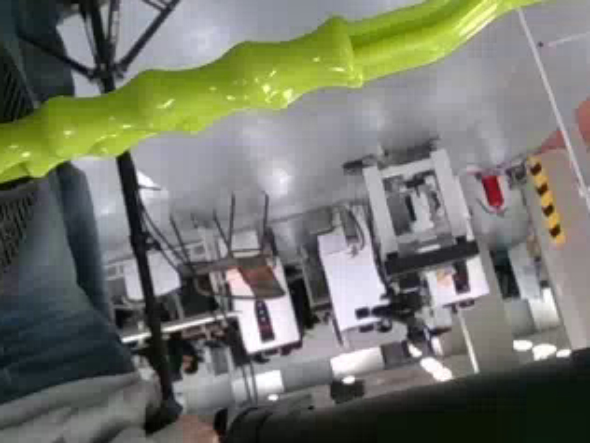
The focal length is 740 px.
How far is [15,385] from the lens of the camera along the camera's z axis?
3.822 feet

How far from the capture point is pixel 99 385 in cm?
120.6

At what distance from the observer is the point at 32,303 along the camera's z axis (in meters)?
1.171

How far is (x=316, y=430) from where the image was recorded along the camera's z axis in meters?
0.305

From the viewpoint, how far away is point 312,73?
177mm

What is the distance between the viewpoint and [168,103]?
0.178m

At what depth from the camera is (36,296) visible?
1173 millimetres
